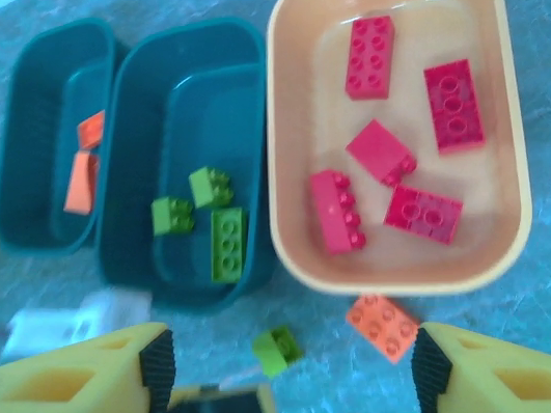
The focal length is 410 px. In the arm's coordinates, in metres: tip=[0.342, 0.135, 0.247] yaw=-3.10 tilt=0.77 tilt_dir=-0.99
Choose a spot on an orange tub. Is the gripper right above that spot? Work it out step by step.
Orange tub: pixel (418, 43)
Where the gripper would land: (417, 294)
Gap right in the image ≈ 0.003 m
Gap up in the image ≈ 0.194 m
Image right, in the arm's axes = (cos(yaw), sin(yaw)) = (cos(-3.10), sin(-3.10)) = (-0.999, -0.042)
Image up, in the arm's axes = (-sin(yaw), cos(yaw)) = (0.042, -0.999)
Move = gap right * image right + gap up * image up = 0.003 * (-0.999, -0.042) + 0.194 * (0.042, -0.999) = (0.005, -0.194) m
Goal = tip + move = (0.342, 0.135) + (0.005, -0.194) = (0.347, -0.059) m
Length of the move = sqrt(0.005^2 + (-0.194)^2) = 0.194 m
Lined up (within 0.02 m)? 0.194 >= 0.02, so no
